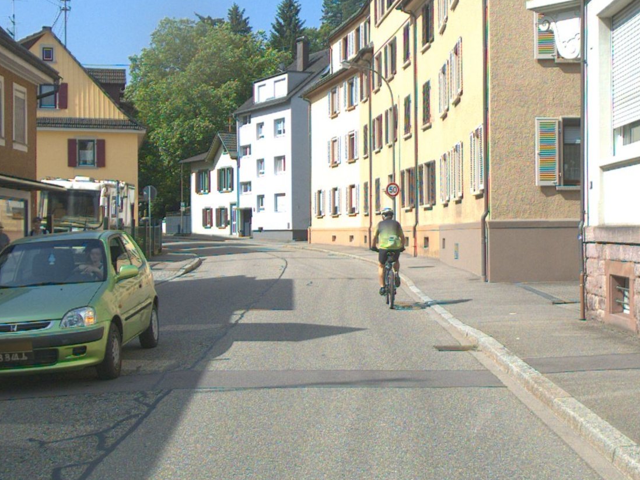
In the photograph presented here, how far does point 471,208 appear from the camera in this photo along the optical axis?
25674 mm

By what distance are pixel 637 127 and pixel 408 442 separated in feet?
24.6

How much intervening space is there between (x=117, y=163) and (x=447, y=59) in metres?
21.8

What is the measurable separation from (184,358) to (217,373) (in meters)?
1.34

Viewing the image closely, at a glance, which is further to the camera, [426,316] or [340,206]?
[340,206]

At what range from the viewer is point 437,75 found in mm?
33596

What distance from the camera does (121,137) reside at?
4724 centimetres

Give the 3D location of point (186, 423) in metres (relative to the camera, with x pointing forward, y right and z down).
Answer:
(7.28, -1.02, 1.34)

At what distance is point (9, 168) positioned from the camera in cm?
2274

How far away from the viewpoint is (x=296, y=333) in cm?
1308

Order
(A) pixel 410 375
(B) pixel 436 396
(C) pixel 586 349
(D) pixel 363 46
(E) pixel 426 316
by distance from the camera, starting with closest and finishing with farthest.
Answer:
(B) pixel 436 396 → (A) pixel 410 375 → (C) pixel 586 349 → (E) pixel 426 316 → (D) pixel 363 46

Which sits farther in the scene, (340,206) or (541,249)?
(340,206)

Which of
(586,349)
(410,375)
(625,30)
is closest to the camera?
(410,375)

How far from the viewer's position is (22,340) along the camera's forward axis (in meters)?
9.22

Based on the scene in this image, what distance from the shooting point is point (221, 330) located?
44.3 feet

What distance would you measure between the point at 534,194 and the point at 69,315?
48.5 feet

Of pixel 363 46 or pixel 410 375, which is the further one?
pixel 363 46

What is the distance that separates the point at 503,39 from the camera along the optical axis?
72.1ft

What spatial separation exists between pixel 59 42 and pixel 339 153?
1688 cm

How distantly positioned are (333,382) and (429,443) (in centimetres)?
254

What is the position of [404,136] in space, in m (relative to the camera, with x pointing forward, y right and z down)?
(39.10, 3.53, -4.11)

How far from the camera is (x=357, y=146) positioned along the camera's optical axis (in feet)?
169

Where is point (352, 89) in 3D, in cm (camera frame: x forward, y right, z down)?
(5316, 185, -812)
